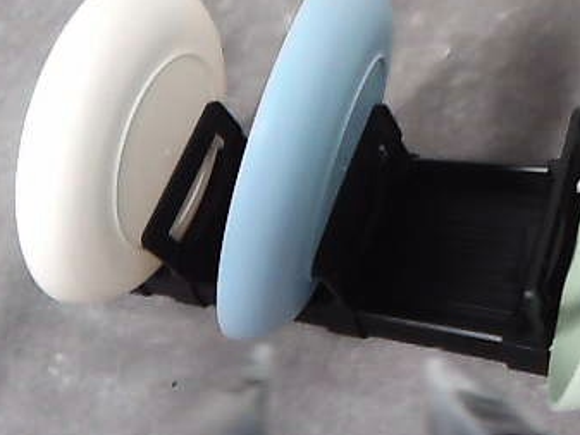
the spot at (286, 343) or the spot at (86, 324) nearer to camera
the spot at (286, 343)

the spot at (126, 324) or the spot at (434, 220) nearer to camera
the spot at (434, 220)

the spot at (215, 255) or the spot at (403, 401) nearer to camera
the spot at (403, 401)

